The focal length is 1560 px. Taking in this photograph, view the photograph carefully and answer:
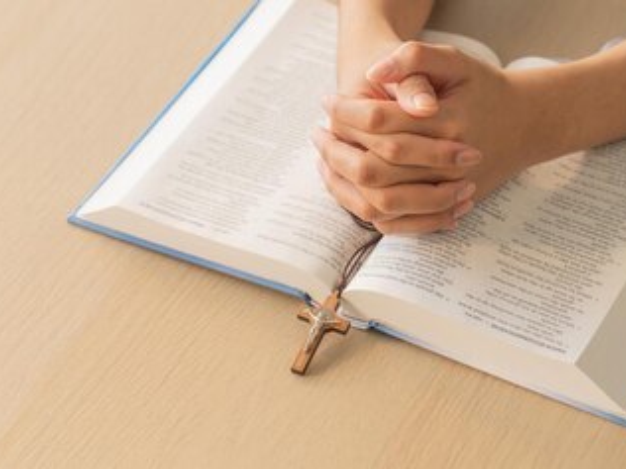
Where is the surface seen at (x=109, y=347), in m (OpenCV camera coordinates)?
(-0.14, 0.08, 1.07)

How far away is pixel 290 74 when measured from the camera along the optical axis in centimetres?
124

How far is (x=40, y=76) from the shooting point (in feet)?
4.19

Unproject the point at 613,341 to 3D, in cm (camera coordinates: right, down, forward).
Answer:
(19, 7, 103)

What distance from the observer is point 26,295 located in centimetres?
110

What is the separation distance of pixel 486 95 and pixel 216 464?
1.06 feet

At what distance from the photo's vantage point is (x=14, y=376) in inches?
41.3

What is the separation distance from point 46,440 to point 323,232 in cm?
24

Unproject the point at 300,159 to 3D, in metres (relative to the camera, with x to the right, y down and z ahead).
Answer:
(-0.01, -0.06, 1.16)

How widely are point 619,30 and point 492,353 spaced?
38cm

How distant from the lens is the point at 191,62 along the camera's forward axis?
1.28 m

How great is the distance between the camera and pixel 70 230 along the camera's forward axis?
3.78 feet

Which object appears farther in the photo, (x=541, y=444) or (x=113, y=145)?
(x=113, y=145)

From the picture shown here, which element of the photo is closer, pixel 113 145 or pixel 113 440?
pixel 113 440

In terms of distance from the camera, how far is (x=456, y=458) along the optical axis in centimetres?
101

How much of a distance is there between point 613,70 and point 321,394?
1.13 feet

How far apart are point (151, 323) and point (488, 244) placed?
0.24 meters

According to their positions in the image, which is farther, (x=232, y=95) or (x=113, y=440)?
(x=232, y=95)

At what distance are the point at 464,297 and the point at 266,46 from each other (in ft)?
1.04

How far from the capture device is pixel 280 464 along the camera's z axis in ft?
3.29

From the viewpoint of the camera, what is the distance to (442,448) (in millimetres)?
1013
